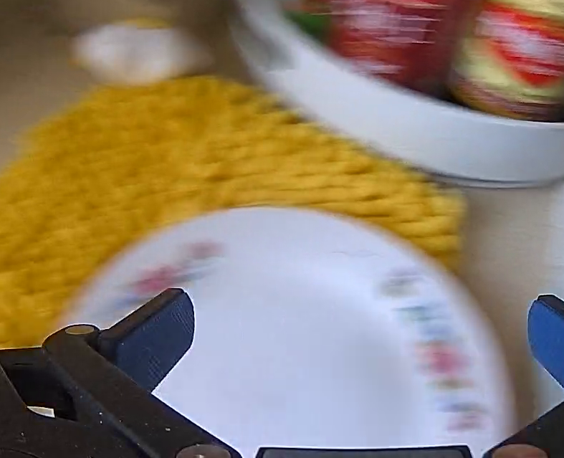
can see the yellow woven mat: Yep.
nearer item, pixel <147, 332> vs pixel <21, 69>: Pixel <147, 332>.
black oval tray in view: Nope.
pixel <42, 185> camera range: 25.0 cm.
